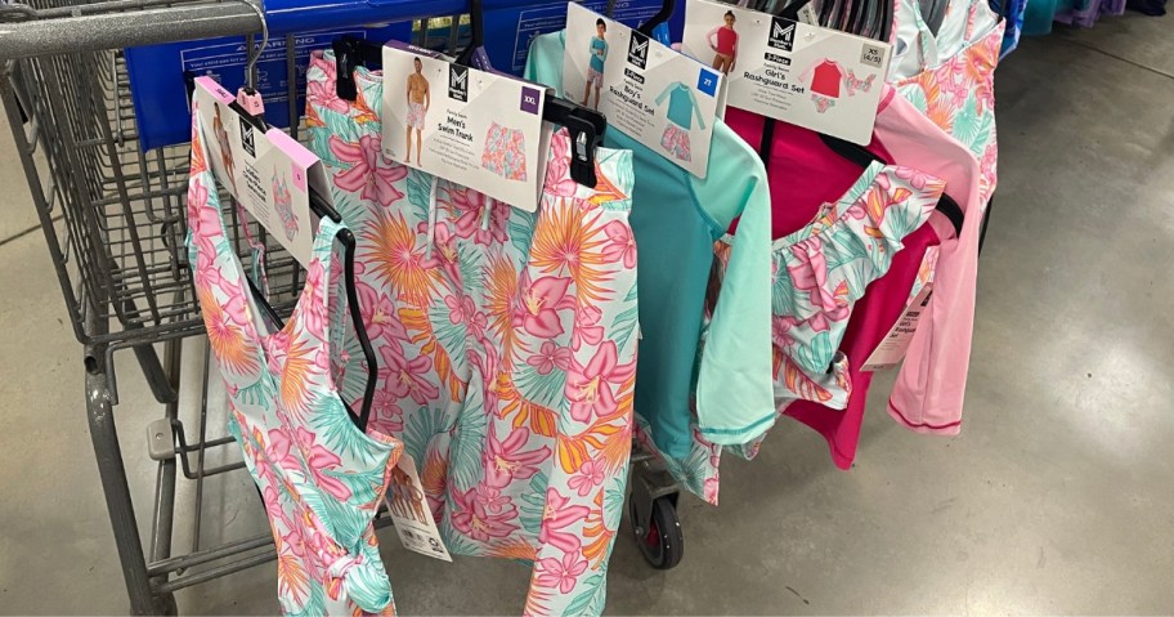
[INFO] true distance the teal rashguard top located at (684,284) to the cardboard hang tag located at (261,170) (meters): 0.5
[INFO] true distance the pink rashguard shirt located at (899,281) to the black plastic hanger located at (349,284) (meters): 0.7
[INFO] true distance point (339,14) to point (967,28) (meters): 0.9
[INFO] true distance point (444,74) to point (380,226) (meters): 0.2
[INFO] the teal rashguard top located at (684,284) observed depth (meters): 1.6
[INFO] depth of the pink rashguard shirt located at (899,281) (meters): 1.7
